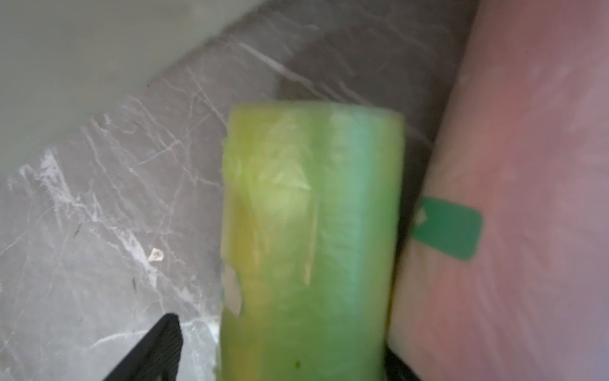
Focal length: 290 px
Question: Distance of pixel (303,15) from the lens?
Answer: 10.1cm, roughly.

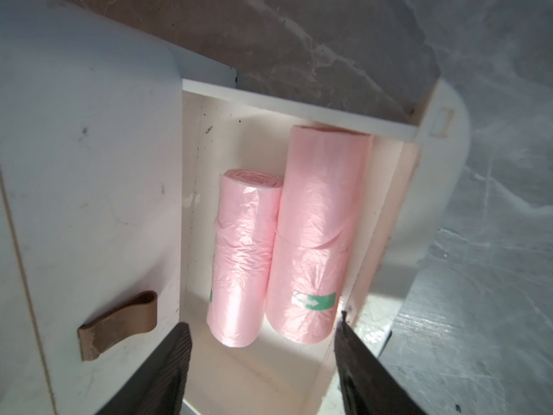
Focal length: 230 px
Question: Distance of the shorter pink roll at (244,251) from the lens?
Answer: 16.1cm, roughly.

